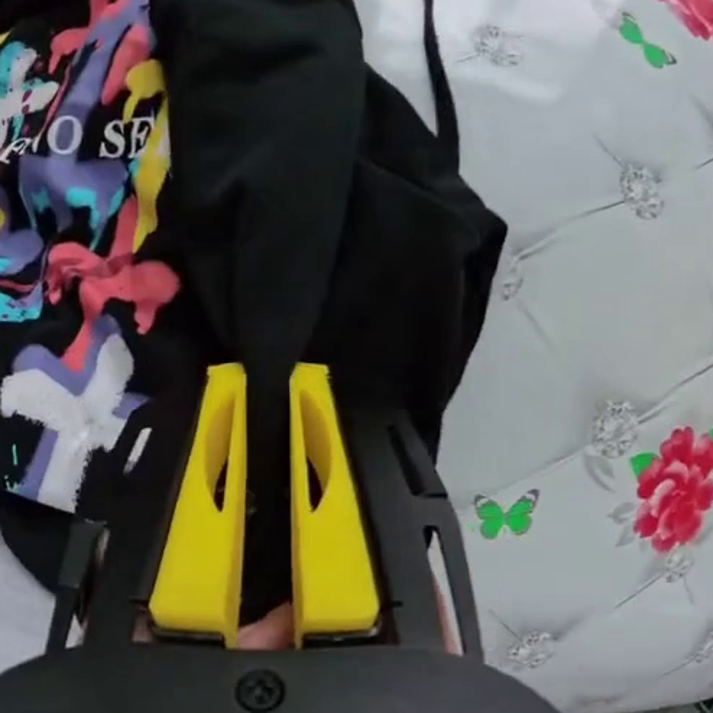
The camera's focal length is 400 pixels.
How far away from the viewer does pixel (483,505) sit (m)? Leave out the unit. 0.22
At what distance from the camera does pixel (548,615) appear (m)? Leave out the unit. 0.22
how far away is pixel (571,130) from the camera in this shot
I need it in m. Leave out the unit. 0.22
